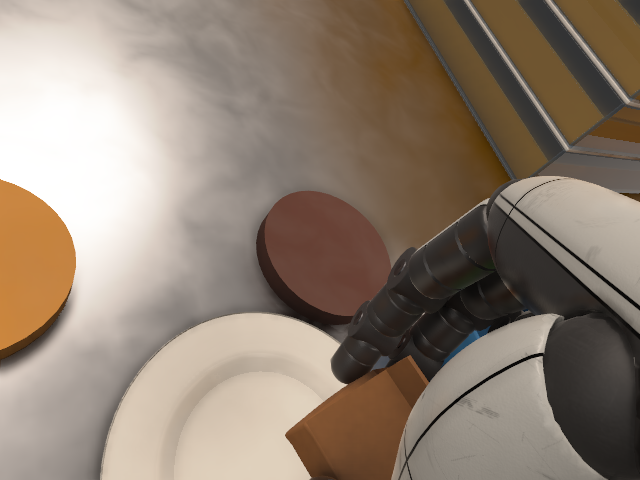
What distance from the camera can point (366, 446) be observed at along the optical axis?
20.0 centimetres

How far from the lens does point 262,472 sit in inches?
10.77

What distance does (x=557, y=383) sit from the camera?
9.2 cm

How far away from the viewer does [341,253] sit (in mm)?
377

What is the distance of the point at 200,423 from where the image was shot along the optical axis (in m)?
0.27

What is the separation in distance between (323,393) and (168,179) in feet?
0.61

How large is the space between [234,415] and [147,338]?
0.07m

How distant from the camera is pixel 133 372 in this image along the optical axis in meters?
0.27

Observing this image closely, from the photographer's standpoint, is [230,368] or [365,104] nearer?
[230,368]

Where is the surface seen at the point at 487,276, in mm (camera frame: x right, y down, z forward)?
(71, 16, 209)

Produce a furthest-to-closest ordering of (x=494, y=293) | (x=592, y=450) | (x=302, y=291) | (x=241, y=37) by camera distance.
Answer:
(x=241, y=37) > (x=302, y=291) > (x=494, y=293) > (x=592, y=450)

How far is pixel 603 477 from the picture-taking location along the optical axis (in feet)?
0.29

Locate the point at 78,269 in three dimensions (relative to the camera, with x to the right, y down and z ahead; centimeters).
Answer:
(-14.2, 1.7, 29.0)

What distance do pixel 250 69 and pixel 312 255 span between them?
0.707ft

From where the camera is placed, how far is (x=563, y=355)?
94mm

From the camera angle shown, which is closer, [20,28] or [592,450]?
[592,450]

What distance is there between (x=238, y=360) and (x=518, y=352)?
0.729 ft

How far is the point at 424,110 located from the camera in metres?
0.59

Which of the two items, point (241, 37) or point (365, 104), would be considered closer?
point (241, 37)

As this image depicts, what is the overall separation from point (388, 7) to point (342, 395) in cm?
63.4

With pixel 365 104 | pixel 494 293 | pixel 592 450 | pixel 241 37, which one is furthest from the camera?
pixel 365 104

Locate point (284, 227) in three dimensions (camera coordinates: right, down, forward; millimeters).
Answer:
(-26, -9, 363)

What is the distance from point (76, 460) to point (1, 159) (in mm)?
186
